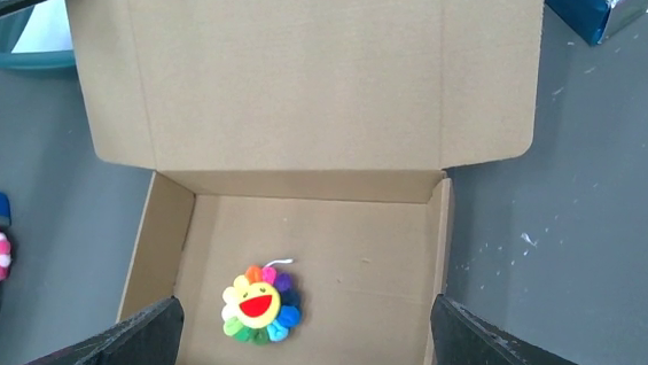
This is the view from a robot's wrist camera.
Input: From the camera's point of view, which way should the gripper move to get away from the rainbow flower plush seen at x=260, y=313, left or right?
Output: right
Input: Seen from the wrist camera, if a straight sideways move brings the gripper against the rainbow flower plush, which side of the rainbow flower plush, left or right, stays untouched?
Output: left
